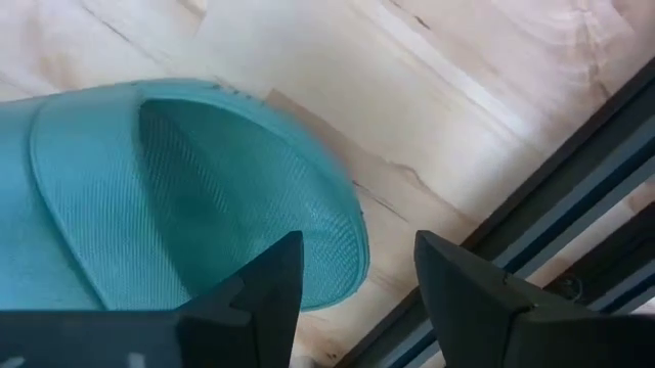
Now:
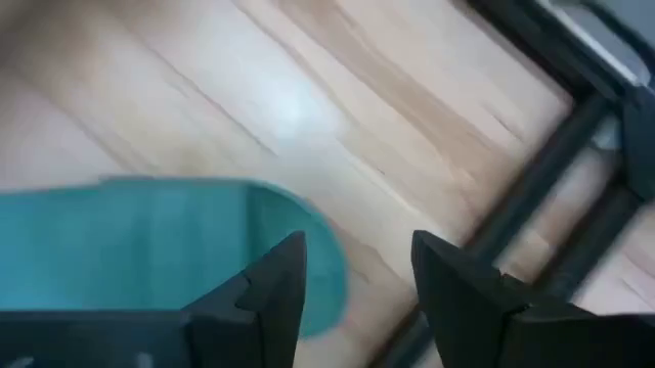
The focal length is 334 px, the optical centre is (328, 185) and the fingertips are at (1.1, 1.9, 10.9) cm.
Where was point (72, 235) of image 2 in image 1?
out of view
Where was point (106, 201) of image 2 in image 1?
out of view
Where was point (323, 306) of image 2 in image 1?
[329, 272]
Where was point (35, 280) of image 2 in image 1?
out of view
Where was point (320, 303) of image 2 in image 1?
[325, 267]
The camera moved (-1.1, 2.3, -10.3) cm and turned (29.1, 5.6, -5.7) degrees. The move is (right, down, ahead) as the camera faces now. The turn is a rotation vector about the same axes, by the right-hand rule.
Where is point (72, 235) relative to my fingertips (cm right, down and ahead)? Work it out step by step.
Match in image 1: out of view, so can't triangulate
Estimated depth ≈ 20.6 cm
Right of the camera ≈ -16.1 cm
Down from the camera ≈ 3.1 cm
From the fingertips = (right, down, depth) − fingertips = (-16.1, 3.1, 20.6) − (1.1, 1.9, 10.9) = (-17.2, 1.2, 9.7) cm
Between the fingers? no
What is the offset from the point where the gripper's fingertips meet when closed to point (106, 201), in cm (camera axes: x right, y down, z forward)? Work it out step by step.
Match in image 1: out of view, so can't triangulate
Estimated depth ≈ 21.0 cm
Right of the camera = (x − centre x) × depth ÷ focal length = (106 − 328) × 21.0 ÷ 334 = -14.0 cm
Down from the camera = (y − centre y) × depth ÷ focal length = (201 − 185) × 21.0 ÷ 334 = 1.0 cm
From the fingertips = (right, down, depth) − fingertips = (-14.0, 1.0, 21.0) − (1.1, 1.9, 10.9) = (-15.1, -0.9, 10.1) cm
Between the fingers? no
